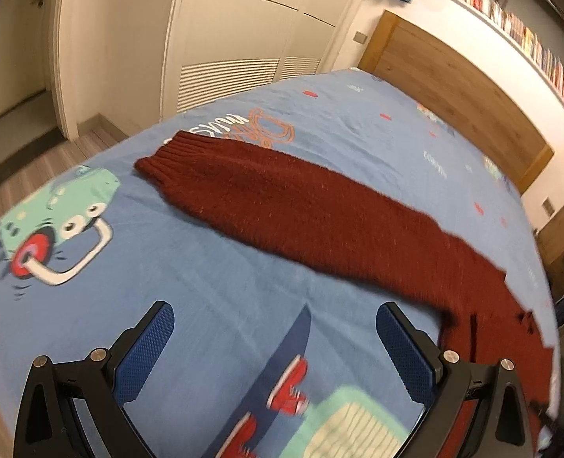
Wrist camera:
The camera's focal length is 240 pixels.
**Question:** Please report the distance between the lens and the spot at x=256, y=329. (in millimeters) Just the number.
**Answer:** 190

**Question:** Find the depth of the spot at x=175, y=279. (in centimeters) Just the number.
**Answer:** 19.7

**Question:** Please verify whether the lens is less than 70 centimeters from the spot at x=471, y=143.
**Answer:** no

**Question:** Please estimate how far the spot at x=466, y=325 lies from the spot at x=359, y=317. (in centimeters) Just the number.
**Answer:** 17.5

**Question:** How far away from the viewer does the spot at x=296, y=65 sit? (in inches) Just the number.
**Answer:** 50.9

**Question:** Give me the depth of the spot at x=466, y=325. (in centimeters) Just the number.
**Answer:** 23.2

